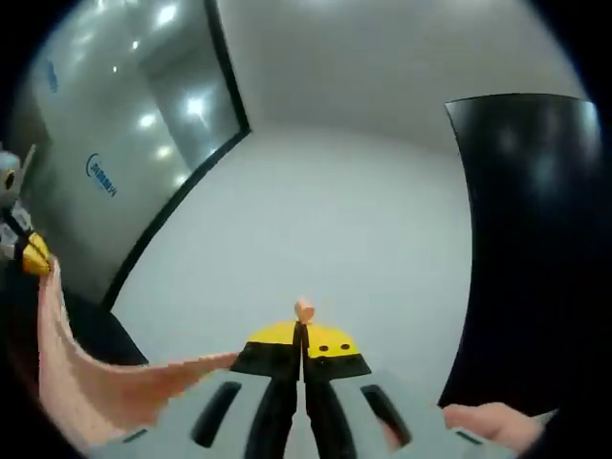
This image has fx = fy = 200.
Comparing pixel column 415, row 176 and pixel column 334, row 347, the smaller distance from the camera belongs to pixel column 334, row 347.
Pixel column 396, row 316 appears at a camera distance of 0.53 meters.
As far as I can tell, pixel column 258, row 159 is 1.13 meters from the camera.
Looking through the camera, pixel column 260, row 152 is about 1.17 meters away.
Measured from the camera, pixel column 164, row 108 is 0.73 meters away.
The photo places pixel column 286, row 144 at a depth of 1.18 meters.
